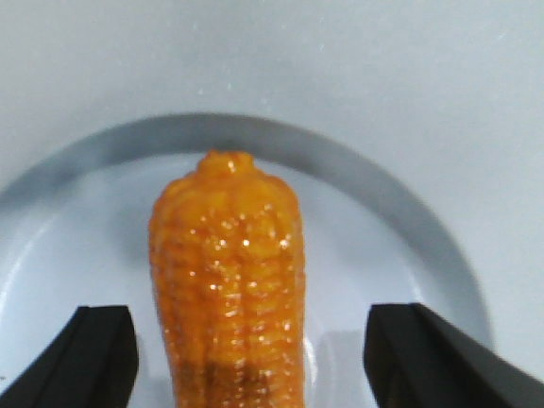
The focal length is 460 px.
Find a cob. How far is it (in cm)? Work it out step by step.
Position in the image: (229, 313)
Endpoints: (157, 302), (304, 302)
Size in pixels = 304 - 157 = 147 px
True size: about 3.9 cm
Depth = focal length * true size / size in pixels = 460 * 3.9 / 147 = 12.2 cm
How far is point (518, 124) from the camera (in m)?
0.15
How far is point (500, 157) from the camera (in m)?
0.15
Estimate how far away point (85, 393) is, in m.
0.08
